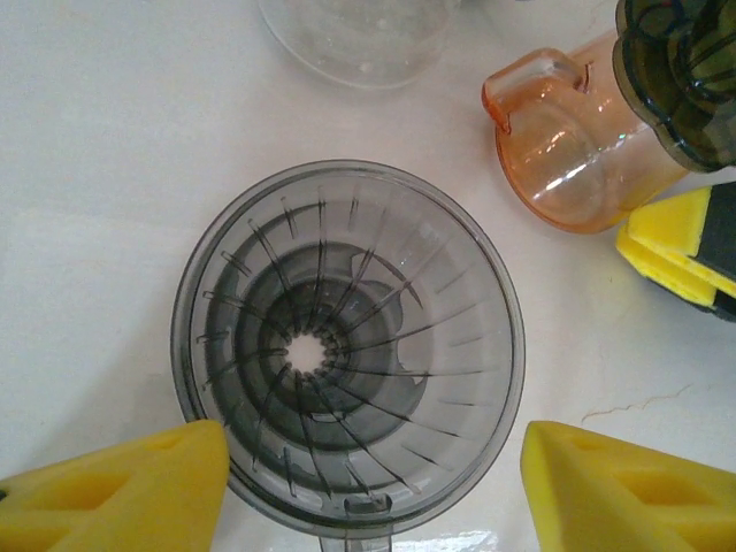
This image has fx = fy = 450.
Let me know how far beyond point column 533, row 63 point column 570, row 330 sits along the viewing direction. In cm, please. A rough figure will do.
About 6 centimeters.

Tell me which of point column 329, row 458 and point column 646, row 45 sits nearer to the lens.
Point column 329, row 458 is closer to the camera.

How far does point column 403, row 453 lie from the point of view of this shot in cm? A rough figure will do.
15 centimeters from the camera.

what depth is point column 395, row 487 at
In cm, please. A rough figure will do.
Depth: 13 centimeters.

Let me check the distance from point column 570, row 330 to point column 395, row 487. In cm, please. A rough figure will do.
Roughly 17 centimeters.

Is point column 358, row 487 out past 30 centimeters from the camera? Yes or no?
no

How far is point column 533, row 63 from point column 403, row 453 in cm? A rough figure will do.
17 centimeters

